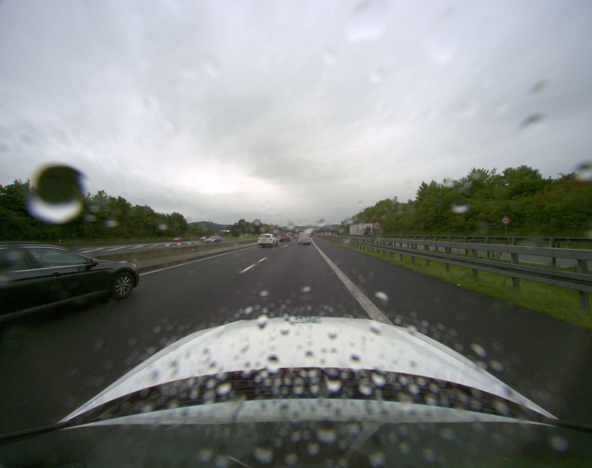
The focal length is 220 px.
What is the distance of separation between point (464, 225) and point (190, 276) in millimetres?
34713

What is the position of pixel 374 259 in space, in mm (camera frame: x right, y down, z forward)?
(4291, 1529, 12727)

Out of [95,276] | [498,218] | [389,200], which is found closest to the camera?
[95,276]

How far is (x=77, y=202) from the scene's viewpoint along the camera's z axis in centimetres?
4209

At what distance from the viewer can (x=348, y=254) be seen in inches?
638

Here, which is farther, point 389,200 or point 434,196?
point 389,200

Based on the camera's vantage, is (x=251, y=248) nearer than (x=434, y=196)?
Yes

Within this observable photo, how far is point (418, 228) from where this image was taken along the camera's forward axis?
44.4m

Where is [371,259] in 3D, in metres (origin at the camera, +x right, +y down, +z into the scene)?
(4.13, 1.54, 12.82)

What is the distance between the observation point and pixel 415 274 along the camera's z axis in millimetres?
8166

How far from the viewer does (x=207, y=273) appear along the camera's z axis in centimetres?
894

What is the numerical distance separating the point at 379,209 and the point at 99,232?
7527 cm

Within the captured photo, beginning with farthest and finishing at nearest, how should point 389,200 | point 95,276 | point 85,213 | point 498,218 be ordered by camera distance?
point 389,200 > point 85,213 > point 498,218 > point 95,276

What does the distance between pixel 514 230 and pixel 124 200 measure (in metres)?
79.0

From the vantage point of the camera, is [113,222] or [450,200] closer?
[450,200]

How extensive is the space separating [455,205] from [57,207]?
6703 cm

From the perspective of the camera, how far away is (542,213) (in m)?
22.1

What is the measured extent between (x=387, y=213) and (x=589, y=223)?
2102 inches

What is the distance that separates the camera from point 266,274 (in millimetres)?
8592

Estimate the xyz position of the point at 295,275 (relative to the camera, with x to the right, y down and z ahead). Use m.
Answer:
(-0.17, 1.57, 8.13)

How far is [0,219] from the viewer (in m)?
30.7

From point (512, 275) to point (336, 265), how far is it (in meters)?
6.39

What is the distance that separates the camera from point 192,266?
1101cm
